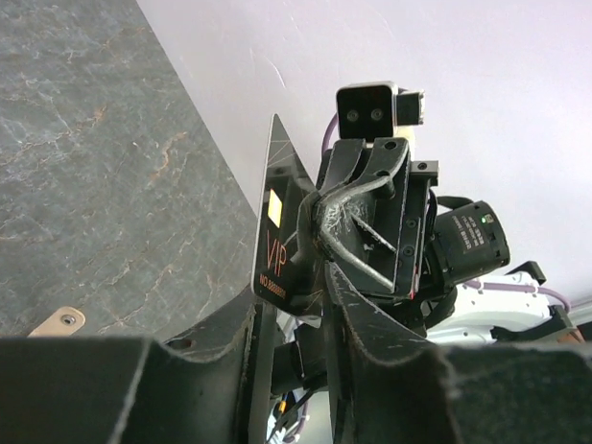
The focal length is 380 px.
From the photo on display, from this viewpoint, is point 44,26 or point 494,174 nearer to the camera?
point 44,26

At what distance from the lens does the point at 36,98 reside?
0.407 meters

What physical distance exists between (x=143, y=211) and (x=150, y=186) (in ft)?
0.156

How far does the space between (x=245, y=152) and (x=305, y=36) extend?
9.59 inches

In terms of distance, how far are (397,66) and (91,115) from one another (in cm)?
49.8

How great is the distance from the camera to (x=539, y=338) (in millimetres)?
441

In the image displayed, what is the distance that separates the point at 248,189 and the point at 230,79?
216mm

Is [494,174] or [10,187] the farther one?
[494,174]

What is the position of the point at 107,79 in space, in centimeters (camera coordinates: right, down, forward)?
(-26.3, -20.0, 52.9)

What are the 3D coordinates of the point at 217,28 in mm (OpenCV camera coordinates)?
(-148, -366, 712)

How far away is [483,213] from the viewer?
296 mm

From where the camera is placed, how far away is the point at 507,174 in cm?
68.4

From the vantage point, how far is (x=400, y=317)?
1.063ft

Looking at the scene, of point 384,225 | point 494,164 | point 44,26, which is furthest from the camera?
point 494,164

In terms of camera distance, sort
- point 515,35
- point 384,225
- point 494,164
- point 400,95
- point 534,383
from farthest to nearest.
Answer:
point 494,164
point 515,35
point 400,95
point 384,225
point 534,383

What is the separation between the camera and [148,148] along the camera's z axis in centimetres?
54.2

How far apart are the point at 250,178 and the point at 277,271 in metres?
0.660

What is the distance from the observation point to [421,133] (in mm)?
690

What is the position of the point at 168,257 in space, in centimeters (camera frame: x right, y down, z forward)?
(-16.2, 4.5, 48.0)

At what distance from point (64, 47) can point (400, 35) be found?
20.27 inches

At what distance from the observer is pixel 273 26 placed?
2.262ft

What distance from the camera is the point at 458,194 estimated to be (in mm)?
710

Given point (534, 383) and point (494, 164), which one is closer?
point (534, 383)
